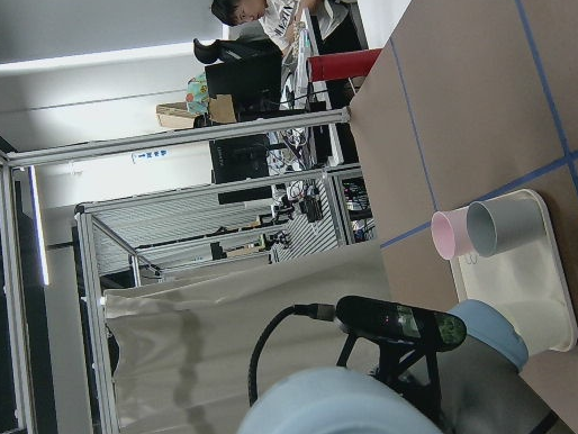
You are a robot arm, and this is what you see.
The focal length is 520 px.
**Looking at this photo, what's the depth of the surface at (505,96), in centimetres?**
Roughly 72 centimetres from the viewpoint.

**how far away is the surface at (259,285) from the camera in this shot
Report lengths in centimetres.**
It's 189 centimetres away.

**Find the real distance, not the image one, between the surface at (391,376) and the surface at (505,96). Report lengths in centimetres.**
It comes to 49 centimetres.

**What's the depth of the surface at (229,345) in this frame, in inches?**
74 inches from the camera.

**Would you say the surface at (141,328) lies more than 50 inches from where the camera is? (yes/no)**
yes

